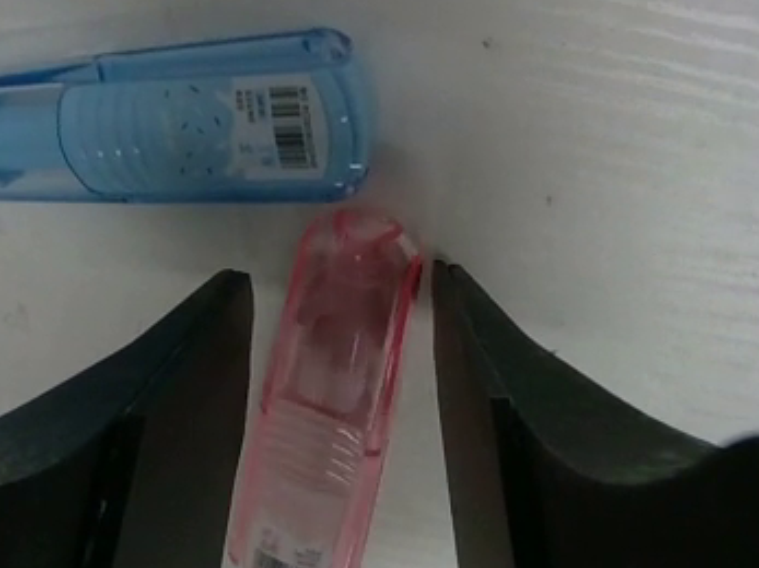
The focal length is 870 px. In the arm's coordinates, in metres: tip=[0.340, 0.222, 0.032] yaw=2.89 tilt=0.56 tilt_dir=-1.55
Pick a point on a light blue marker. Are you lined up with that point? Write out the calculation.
Light blue marker: at (138, 119)
Spot straight below the gripper: (341, 286)
Offset right in the image: about -0.029 m
Offset up in the image: about 0.032 m
Image right, in the arm's axes = (cos(yaw), sin(yaw)) = (cos(2.89), sin(2.89)) = (-0.969, 0.249)
Image up, in the arm's axes = (-sin(yaw), cos(yaw)) = (-0.249, -0.969)
Move = offset right * image right + offset up * image up = -0.029 * (-0.969, 0.249) + 0.032 * (-0.249, -0.969) = (0.020, -0.038) m
Goal = tip + move = (0.340, 0.222) + (0.020, -0.038) = (0.360, 0.184) m
Length of the move = sqrt(0.020^2 + (-0.038)^2) = 0.043 m
Lined up (within 0.02 m)? 0.043 >= 0.02, so no
